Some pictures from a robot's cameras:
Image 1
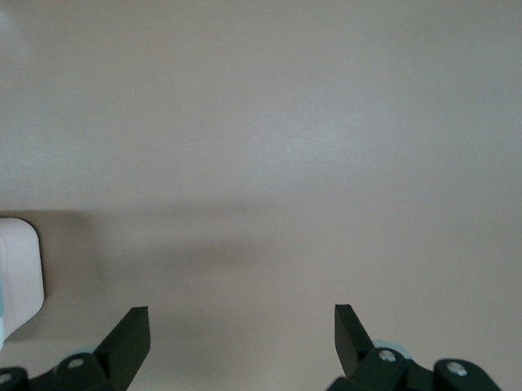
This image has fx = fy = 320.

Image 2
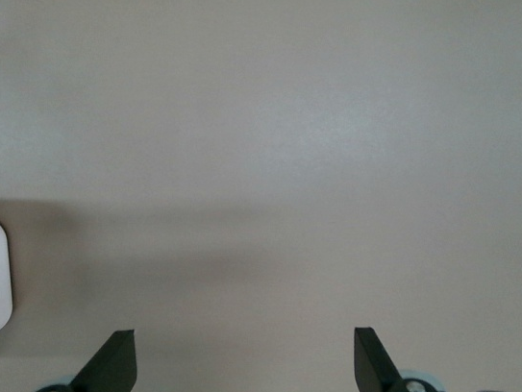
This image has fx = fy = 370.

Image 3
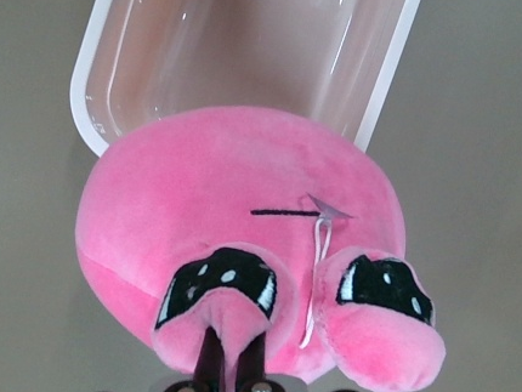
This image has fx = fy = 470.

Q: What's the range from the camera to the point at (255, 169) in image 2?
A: The point at (255, 169) in image 2 appears at a camera distance of 59.5 cm.
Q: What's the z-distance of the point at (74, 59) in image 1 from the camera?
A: Looking through the camera, the point at (74, 59) in image 1 is about 56.8 cm away.
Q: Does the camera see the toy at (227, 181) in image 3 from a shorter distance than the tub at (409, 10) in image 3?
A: yes
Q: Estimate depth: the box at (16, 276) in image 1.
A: The depth of the box at (16, 276) in image 1 is 51.7 cm.
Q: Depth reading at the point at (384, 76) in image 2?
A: The camera's distance to the point at (384, 76) in image 2 comes out to 57.8 cm.
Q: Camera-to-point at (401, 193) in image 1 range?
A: Measured from the camera, the point at (401, 193) in image 1 is 59.3 cm away.
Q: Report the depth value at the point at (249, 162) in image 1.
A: The z-distance from the camera to the point at (249, 162) in image 1 is 58.7 cm.
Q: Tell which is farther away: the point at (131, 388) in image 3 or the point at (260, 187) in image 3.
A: For the point at (131, 388) in image 3 versus the point at (260, 187) in image 3, the deeper object is the point at (131, 388) in image 3.
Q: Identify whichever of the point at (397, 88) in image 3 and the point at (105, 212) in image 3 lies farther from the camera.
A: Comparing how far the point at (397, 88) in image 3 and the point at (105, 212) in image 3 are from the camera, the farther is the point at (397, 88) in image 3.
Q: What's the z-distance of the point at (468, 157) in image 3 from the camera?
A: The camera's distance to the point at (468, 157) in image 3 comes out to 51.7 cm.
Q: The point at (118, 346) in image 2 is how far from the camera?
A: The point at (118, 346) in image 2 lies at roughly 13.4 cm from the camera.
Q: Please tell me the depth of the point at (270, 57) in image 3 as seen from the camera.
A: Relative to the camera, the point at (270, 57) in image 3 sits at a depth of 50.2 cm.
